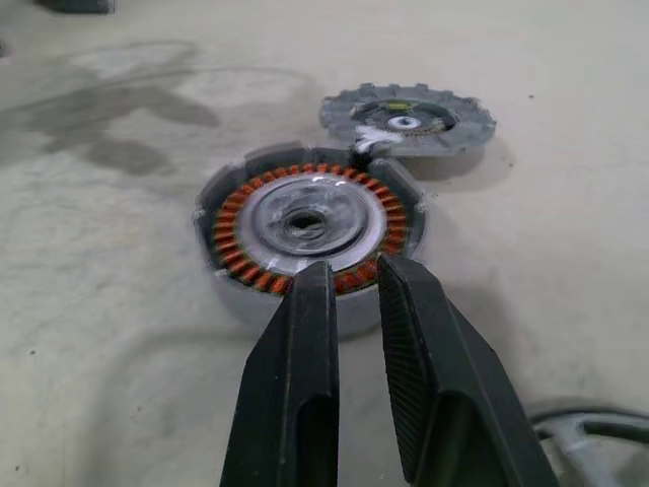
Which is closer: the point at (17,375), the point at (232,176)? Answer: the point at (17,375)
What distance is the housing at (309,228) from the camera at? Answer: ~0.159 m
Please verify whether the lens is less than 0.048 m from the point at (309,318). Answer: no
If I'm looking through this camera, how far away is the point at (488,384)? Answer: ~0.061 m
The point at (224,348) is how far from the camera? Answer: ~0.151 m
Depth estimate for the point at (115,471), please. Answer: ~0.123 m
